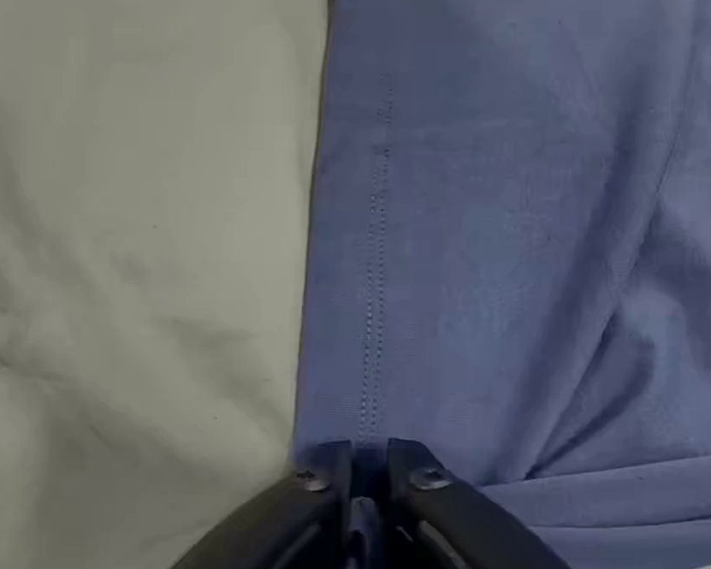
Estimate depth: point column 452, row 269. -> ~16.4cm
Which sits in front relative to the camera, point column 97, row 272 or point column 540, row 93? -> point column 97, row 272
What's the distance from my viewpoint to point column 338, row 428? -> ~14.7cm
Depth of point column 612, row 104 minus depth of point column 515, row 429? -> ~3.2cm
